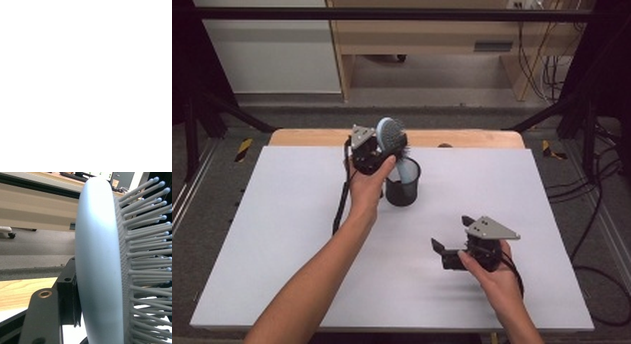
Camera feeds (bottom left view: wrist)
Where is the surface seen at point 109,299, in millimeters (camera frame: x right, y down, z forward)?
(10, 17, 65)

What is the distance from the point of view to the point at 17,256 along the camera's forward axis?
1462 millimetres

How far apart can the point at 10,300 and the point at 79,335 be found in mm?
144

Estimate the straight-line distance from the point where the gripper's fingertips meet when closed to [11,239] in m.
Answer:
1.78

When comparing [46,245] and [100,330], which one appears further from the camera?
[46,245]

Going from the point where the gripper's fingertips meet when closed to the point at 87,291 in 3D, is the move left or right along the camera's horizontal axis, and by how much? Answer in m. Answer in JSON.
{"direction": "left", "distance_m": 0.022}

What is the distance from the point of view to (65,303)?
3.22 inches

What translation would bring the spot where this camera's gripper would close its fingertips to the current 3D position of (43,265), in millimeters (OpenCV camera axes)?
(-398, 60, 1334)

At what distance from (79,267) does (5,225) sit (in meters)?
1.30

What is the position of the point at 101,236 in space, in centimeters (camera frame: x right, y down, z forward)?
(0.6, -0.9, 6.4)

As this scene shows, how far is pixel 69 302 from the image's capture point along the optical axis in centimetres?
8.1

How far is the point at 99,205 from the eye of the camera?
0.218 ft

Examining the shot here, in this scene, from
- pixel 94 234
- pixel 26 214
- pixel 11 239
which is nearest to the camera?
pixel 94 234

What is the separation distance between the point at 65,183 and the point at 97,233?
118.7cm

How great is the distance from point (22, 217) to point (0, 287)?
3.314ft

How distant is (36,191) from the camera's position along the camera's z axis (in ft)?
3.70

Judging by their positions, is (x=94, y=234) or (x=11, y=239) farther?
(x=11, y=239)

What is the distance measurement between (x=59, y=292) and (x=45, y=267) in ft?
4.55

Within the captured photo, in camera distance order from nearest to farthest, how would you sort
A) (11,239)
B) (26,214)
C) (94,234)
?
(94,234) < (26,214) < (11,239)

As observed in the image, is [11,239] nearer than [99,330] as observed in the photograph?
No

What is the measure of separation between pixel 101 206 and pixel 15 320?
6.3cm

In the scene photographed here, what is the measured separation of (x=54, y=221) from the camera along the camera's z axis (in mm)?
1311

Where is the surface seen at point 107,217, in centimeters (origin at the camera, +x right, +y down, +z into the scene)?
(0.9, -1.7, 6.5)

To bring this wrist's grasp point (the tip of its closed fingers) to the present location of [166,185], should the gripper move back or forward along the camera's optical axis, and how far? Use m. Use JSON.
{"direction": "forward", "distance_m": 0.966}

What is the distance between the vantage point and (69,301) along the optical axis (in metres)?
0.08

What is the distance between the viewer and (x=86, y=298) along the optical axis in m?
0.07

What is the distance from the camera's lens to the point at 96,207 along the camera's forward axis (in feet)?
0.22
